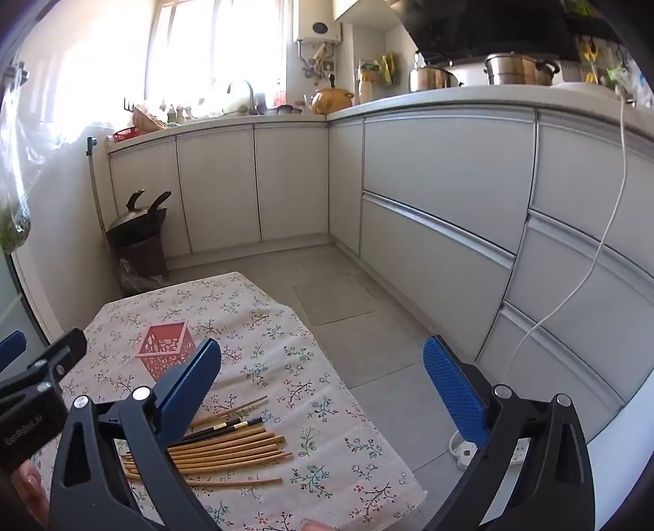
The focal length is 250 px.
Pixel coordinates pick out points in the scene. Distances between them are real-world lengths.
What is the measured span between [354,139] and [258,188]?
0.566m

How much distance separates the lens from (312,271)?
50.51 inches

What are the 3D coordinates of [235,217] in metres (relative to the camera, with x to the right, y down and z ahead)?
(-0.470, -0.286, 1.284)

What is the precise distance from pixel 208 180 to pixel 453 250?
1148mm

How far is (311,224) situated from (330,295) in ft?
1.801

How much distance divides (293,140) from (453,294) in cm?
107.2

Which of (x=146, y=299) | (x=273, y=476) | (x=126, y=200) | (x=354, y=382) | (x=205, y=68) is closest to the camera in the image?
(x=273, y=476)

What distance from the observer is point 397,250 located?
0.897m

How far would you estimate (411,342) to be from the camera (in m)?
0.806

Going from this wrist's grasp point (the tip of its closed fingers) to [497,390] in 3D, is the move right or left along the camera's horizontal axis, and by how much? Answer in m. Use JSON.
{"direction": "right", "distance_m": 0.057}

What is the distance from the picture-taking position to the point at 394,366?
72.1 cm

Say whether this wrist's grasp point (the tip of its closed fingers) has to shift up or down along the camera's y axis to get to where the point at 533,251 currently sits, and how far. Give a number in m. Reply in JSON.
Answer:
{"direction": "up", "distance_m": 0.076}

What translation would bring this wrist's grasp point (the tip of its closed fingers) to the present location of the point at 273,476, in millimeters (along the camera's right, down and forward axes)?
(-62, 218, 100)

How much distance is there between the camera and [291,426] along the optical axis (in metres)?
0.300

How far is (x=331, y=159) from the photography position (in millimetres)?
1284

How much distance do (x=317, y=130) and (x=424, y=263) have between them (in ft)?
3.058

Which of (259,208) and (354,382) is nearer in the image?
(354,382)

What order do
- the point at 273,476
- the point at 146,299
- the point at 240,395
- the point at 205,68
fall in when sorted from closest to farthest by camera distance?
the point at 273,476
the point at 240,395
the point at 146,299
the point at 205,68

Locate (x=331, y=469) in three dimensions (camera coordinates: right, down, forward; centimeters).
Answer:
(1.1, 24.6, 24.0)

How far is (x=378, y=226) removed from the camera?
985mm

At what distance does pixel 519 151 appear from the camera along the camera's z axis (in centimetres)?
36.0

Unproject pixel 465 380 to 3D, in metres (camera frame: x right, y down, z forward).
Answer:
(0.051, 0.039, 0.073)

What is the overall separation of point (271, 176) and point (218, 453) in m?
1.257

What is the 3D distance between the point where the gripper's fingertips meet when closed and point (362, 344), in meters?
0.726

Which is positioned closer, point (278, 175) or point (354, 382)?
point (354, 382)

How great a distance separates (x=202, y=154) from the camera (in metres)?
1.068

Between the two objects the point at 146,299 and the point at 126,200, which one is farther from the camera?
the point at 126,200
